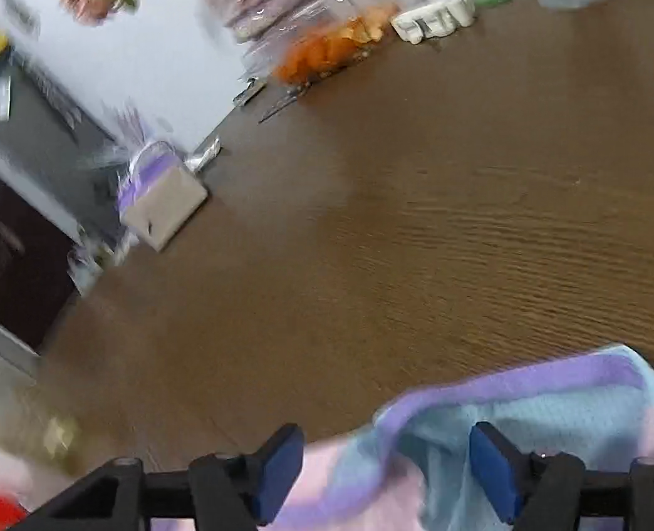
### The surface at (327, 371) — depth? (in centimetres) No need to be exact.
The distance between the lens and the surface at (327, 371) is 22 centimetres.

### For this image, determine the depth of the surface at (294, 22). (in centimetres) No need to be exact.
The surface at (294, 22) lies at roughly 62 centimetres from the camera.

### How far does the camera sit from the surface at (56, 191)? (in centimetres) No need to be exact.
The distance from the camera to the surface at (56, 191) is 258 centimetres.

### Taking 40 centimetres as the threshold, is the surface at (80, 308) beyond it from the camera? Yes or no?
yes

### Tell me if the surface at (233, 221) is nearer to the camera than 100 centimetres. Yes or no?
yes

